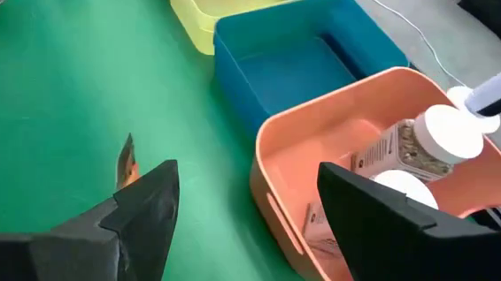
The bins at <309, 60>, left of the hand or right of it? Reply in plain English.
My answer: right.

Along the approach axis, how far is the bins at <309, 60> ahead of the jaws? Reply in plain English.
About 28.2 cm along the axis.

In the eye-in-hand camera, how far vertically is the bins at <309, 60> from the gripper's approach line? Reply in plain English.
Nudge it 0.2 cm up.

